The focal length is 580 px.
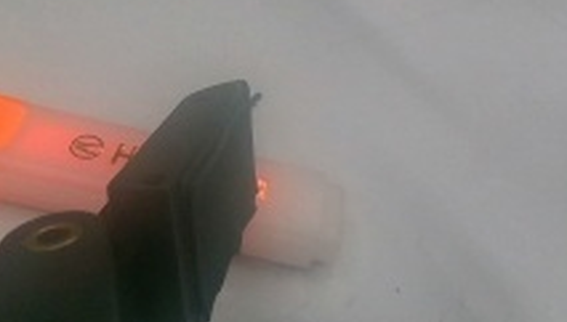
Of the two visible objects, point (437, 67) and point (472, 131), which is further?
point (437, 67)

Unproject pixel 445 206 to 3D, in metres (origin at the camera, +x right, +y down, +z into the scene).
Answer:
(0.049, 0.014, 0.171)

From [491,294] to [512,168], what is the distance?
5.3 centimetres

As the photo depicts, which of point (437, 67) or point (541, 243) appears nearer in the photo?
point (541, 243)

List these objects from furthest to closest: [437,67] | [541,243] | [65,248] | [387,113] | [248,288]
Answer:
[437,67] → [387,113] → [541,243] → [248,288] → [65,248]

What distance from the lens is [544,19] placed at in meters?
0.270

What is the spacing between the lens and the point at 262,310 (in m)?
0.138

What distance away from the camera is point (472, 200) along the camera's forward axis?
0.175 meters

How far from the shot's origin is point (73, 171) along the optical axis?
0.447 feet

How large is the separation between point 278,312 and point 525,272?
2.90 inches

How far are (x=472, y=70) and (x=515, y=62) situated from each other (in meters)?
0.027

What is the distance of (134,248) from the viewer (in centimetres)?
7.5

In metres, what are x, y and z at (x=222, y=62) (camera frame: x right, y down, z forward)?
(-0.019, -0.033, 0.193)

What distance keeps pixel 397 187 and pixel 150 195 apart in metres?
0.112

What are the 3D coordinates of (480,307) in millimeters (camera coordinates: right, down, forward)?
(52, 39, 150)

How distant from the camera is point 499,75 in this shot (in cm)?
22.5

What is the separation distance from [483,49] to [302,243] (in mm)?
142

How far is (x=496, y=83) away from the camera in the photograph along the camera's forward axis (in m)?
0.221

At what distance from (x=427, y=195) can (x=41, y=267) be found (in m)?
0.126

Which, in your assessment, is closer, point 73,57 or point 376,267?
point 376,267

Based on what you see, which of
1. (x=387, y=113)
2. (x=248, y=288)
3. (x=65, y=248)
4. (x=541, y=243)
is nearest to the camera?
(x=65, y=248)

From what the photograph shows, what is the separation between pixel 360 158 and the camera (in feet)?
0.582

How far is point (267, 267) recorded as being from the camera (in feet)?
0.478
